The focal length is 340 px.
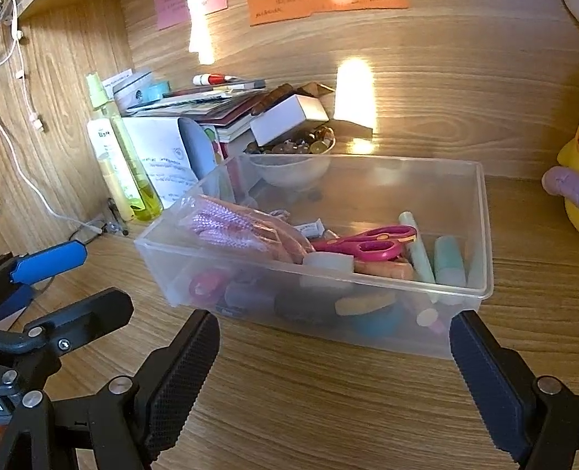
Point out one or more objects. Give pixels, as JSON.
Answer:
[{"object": "clear plastic bin", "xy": [482, 215]}]

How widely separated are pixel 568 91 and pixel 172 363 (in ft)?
1.403

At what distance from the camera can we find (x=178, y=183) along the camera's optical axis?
42.1 cm

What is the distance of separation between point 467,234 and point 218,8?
42.8 cm

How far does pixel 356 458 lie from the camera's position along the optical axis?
0.537 feet

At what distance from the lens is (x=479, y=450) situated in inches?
5.69

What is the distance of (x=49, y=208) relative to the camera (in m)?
0.426

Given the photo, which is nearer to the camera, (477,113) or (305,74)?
(477,113)

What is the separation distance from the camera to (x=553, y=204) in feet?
0.986

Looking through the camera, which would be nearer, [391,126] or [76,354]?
[76,354]

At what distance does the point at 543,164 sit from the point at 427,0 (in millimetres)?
241

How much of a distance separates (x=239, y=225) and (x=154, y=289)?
17.6cm

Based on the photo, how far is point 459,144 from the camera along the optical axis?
367mm

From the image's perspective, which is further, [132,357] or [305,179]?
[305,179]

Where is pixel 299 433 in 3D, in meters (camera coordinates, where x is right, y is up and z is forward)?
(0.003, -0.123, 0.185)

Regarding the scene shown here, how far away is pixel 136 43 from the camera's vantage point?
0.483m

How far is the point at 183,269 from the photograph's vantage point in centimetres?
25.4

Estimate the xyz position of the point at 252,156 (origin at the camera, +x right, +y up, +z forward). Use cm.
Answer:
(-4.1, 8.3, 35.6)
